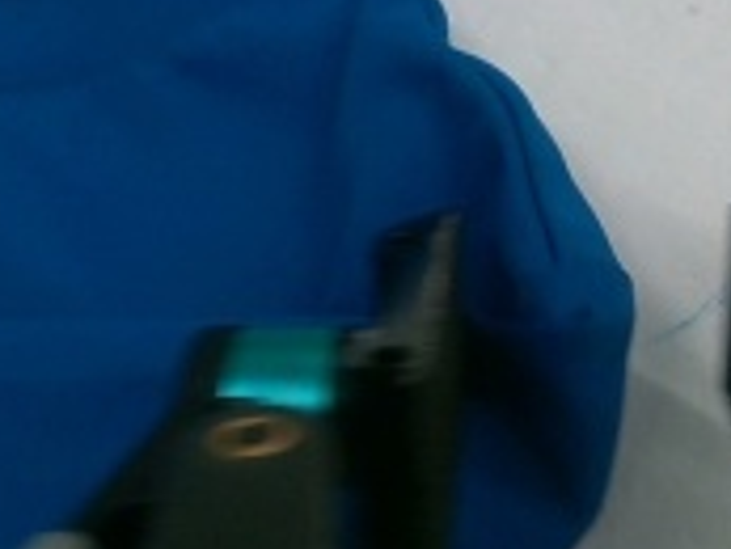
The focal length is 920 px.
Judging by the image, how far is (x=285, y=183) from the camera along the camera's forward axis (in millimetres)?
115

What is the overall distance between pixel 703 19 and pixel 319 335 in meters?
0.090

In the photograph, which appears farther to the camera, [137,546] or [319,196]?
[319,196]

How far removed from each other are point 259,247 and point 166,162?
2.9cm

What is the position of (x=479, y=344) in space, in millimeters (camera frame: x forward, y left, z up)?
(96, -12, -7)

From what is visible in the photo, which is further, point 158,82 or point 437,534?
point 158,82

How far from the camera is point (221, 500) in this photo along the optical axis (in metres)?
0.064

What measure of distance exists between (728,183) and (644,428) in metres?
0.040

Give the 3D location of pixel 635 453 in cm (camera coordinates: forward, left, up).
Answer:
(10.2, -3.1, -2.1)

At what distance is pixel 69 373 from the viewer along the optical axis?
0.113m

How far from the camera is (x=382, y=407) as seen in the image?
75 millimetres

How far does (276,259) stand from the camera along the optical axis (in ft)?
0.363

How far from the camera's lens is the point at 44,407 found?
0.375 feet

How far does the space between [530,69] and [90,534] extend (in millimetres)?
95

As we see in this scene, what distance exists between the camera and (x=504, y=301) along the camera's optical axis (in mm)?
97

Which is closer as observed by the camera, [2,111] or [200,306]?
[200,306]

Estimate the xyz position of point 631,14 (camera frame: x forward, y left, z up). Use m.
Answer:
(0.138, -0.041, 0.040)

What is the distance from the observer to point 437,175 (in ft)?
0.342

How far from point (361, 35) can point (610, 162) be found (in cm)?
3.9

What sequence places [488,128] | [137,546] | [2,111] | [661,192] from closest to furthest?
1. [137,546]
2. [488,128]
3. [661,192]
4. [2,111]

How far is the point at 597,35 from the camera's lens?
0.450 feet

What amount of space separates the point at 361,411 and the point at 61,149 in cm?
8.1

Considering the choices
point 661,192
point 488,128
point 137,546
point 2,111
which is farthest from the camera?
point 2,111
